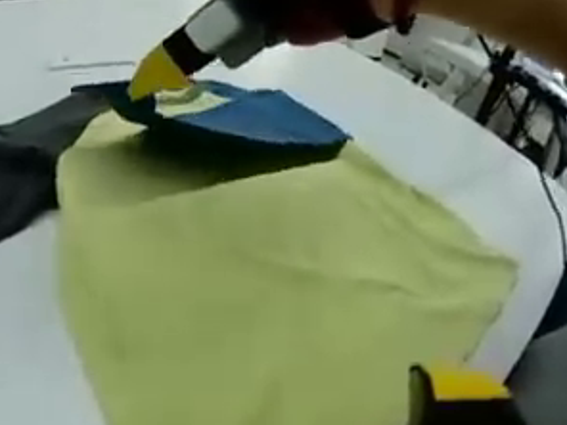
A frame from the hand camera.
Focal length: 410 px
**Question:** Quick one: point x=445, y=265 nearer the lens than point x=384, y=43? Yes or no?
**Answer:** Yes

**Question:** Quick one: point x=232, y=48 nearer the lens than point x=512, y=293? Yes or no?
**Answer:** Yes

**Question:** Quick one: point x=295, y=113 nearer the lens than point x=20, y=270? Yes or no?
**Answer:** No

**Question:** At what distance from the camera does point x=133, y=314 appear? Reply in plain English.
**Answer:** Somewhere near 21.2 cm.

**Question:** What's the as-the-crow-flies distance from point x=512, y=293 to point x=232, y=48? Reply in plain English.
**Answer:** Around 32.7 cm, point to point.

